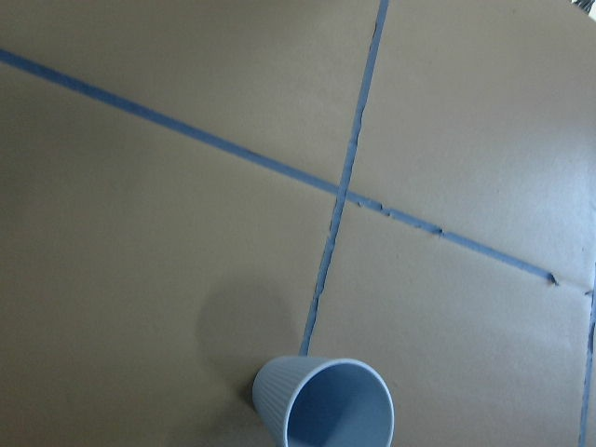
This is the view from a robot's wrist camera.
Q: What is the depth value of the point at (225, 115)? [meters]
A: Looks like 0.390 m.
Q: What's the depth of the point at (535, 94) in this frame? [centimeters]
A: Its depth is about 56.7 cm.
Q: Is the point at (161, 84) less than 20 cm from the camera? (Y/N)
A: N
